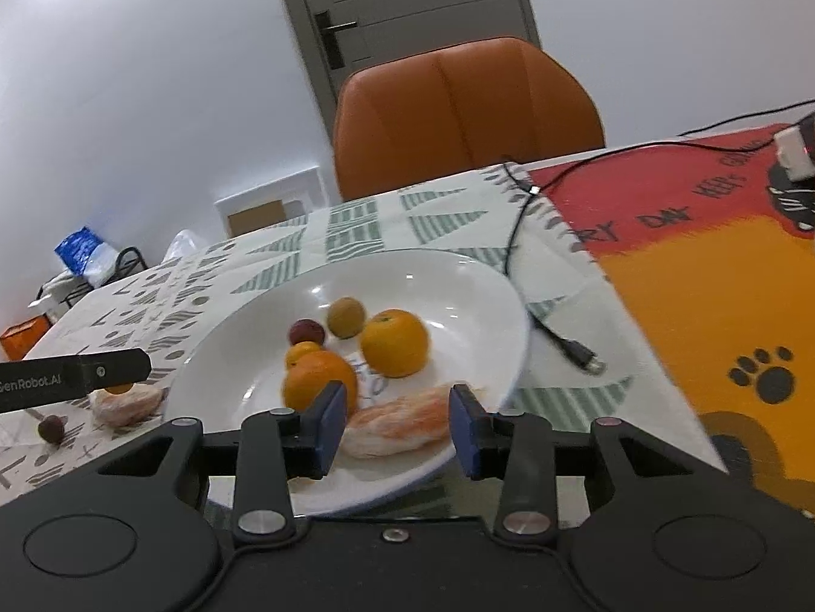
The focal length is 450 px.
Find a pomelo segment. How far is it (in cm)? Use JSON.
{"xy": [400, 422], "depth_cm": 19.3}
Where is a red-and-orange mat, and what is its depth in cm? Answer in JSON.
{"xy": [714, 278], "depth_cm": 25.1}
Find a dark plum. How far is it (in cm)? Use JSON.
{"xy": [52, 429], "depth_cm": 27.6}
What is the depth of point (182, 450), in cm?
7.4
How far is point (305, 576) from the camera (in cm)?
4.6
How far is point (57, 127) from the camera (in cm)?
152.5
